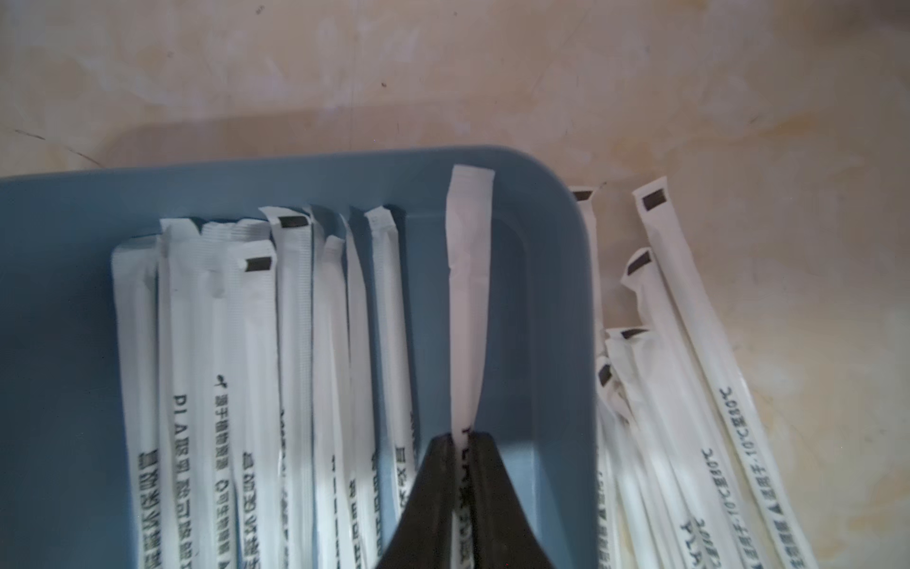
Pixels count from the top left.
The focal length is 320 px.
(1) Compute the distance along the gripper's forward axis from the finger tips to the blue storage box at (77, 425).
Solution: 20 mm
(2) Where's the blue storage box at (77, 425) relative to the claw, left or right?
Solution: left
